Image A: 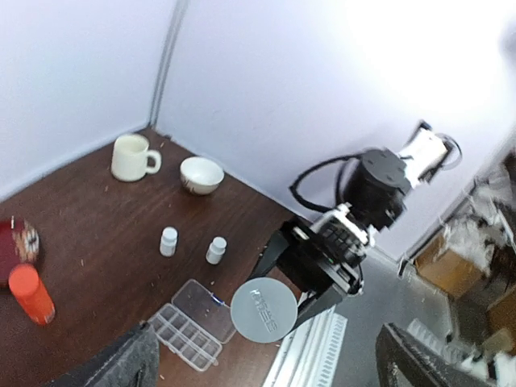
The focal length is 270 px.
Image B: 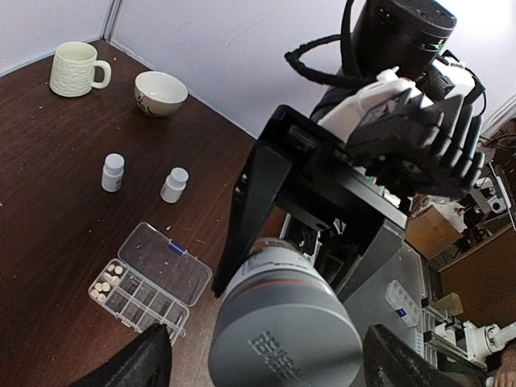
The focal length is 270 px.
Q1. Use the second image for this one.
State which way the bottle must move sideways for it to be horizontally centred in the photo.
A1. right

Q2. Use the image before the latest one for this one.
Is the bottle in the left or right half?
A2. left

